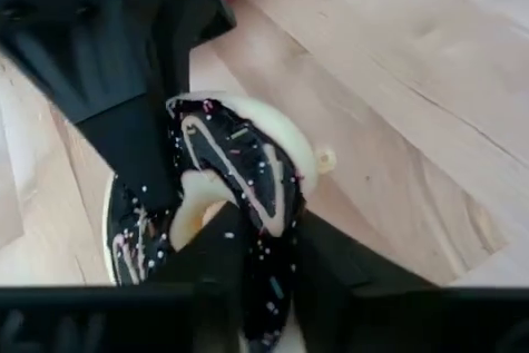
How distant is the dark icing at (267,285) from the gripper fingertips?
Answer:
around 2.5 cm
